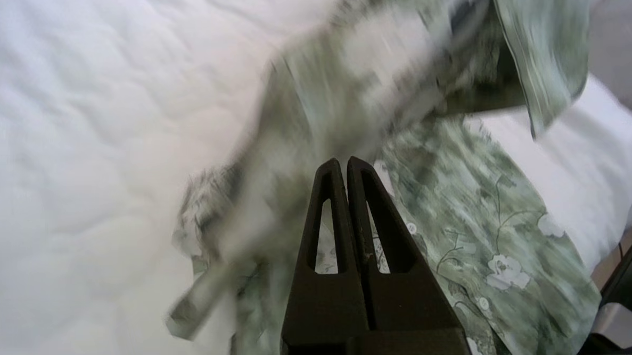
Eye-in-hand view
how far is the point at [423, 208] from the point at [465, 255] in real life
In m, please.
0.067 m.
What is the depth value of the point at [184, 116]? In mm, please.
363 mm.
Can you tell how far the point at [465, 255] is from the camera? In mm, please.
367 mm.
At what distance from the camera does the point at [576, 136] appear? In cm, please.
46.3 cm.
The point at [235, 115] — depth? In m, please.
0.372 m.
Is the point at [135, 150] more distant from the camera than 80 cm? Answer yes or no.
No.
